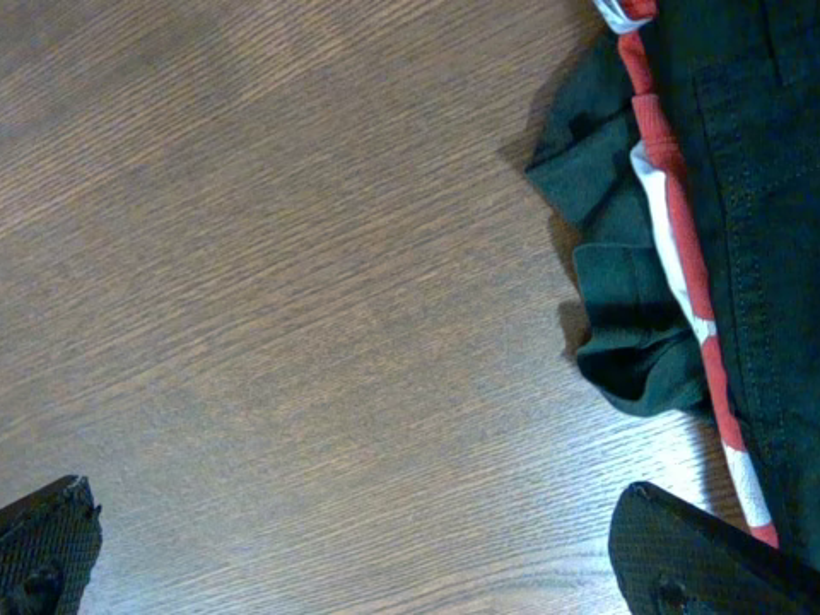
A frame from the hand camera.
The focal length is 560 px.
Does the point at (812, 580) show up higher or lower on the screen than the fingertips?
Lower
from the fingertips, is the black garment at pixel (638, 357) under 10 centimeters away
No
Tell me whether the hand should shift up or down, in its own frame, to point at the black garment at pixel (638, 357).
Down
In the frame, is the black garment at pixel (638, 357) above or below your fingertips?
Above
